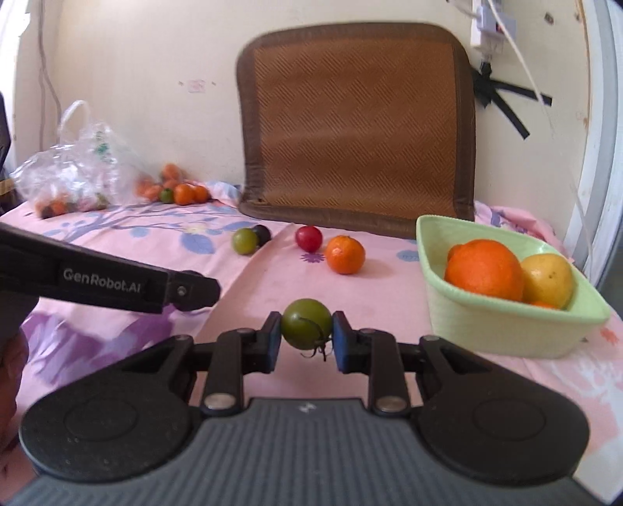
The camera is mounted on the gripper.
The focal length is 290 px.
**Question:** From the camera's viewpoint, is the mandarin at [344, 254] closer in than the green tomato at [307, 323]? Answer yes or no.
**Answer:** no

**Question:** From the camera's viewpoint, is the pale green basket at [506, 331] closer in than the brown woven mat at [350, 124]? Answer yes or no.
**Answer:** yes

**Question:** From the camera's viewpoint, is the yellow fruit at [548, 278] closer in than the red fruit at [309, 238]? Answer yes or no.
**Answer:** yes

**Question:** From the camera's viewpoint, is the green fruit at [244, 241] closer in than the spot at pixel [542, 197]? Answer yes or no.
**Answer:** yes

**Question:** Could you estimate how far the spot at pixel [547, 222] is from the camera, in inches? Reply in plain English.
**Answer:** The spot at pixel [547, 222] sits 15.6in from the camera.

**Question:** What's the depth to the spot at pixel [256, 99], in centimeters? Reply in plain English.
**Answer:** The distance from the camera to the spot at pixel [256, 99] is 43.2cm.

